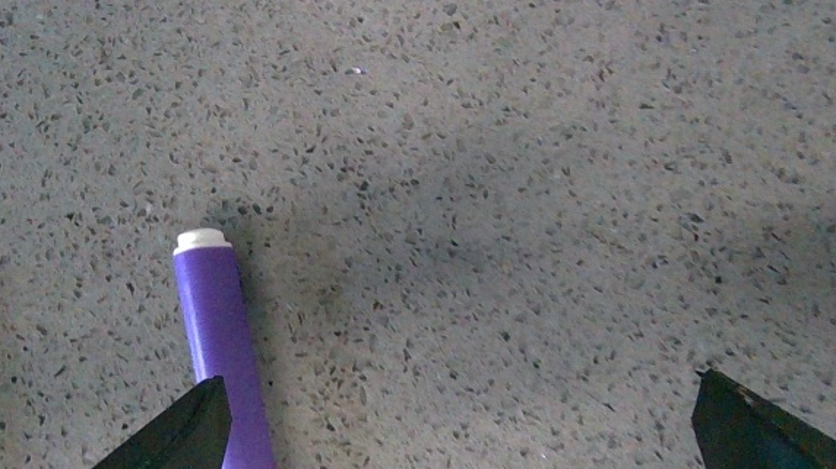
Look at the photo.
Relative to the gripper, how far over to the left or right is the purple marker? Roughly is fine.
0.06 metres left.
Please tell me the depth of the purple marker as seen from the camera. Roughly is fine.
0.15 metres.
